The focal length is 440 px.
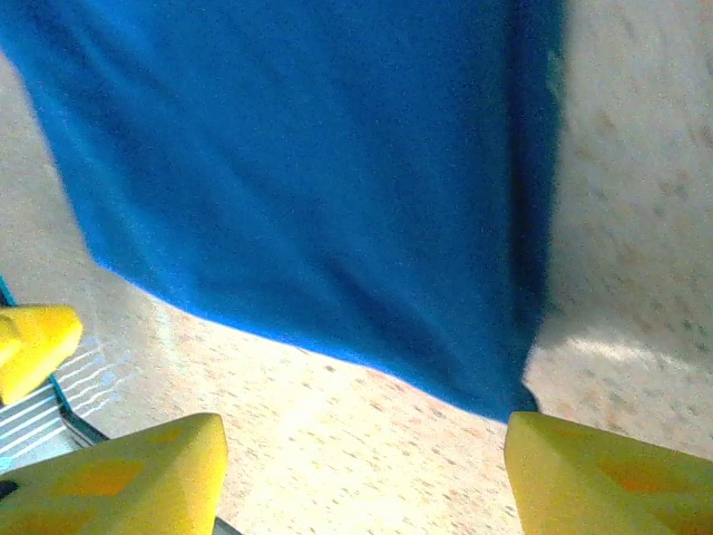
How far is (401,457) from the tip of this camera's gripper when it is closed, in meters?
0.09

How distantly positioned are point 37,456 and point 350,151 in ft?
2.64

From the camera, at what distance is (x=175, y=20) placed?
0.433ft

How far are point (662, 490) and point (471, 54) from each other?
0.08 meters

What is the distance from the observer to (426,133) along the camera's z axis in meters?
0.10

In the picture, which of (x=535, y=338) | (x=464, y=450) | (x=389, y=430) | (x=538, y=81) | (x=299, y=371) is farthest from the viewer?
(x=299, y=371)

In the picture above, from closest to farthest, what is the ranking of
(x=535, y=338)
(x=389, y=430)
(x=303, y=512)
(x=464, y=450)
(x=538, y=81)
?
(x=538, y=81) → (x=535, y=338) → (x=464, y=450) → (x=389, y=430) → (x=303, y=512)

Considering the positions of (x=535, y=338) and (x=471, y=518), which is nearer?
(x=535, y=338)

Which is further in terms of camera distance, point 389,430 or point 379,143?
point 389,430

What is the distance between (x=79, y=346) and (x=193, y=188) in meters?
0.36

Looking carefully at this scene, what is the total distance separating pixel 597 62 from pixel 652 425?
86 millimetres

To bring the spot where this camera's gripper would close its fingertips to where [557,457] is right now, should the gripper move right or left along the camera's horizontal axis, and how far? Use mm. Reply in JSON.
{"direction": "right", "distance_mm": 31}

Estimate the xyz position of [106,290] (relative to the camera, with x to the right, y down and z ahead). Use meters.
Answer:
(-0.183, 0.013, 0.315)

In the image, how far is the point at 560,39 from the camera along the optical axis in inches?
3.42

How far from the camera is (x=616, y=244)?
0.313 feet

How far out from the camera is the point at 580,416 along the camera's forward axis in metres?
0.12

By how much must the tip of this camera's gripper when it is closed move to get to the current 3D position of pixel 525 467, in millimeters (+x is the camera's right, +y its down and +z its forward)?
(31, 3, -10)

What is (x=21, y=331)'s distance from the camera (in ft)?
0.79

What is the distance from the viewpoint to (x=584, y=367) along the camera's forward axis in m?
0.11

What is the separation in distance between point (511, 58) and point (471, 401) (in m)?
0.08

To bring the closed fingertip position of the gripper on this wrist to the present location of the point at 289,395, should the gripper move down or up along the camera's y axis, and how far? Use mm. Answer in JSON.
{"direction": "down", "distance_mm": 25}

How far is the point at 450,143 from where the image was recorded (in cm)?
9.8

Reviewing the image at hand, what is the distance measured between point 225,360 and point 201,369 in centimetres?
3.7

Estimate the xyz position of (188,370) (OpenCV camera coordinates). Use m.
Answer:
(-0.108, 0.063, 0.277)

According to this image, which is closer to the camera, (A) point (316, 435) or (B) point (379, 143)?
(B) point (379, 143)

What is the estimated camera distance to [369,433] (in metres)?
0.18

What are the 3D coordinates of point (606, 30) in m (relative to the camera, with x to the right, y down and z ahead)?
(0.047, -0.046, 0.082)
